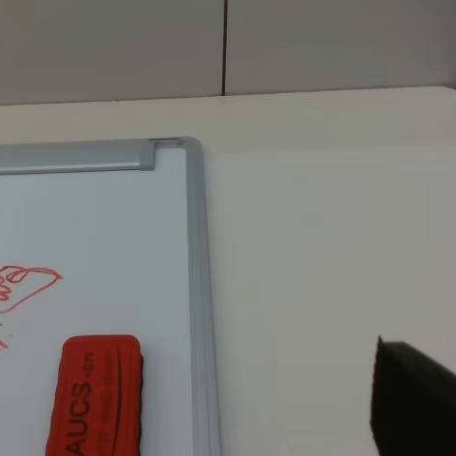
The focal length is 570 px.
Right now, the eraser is 27.7 centimeters from the gripper tips.
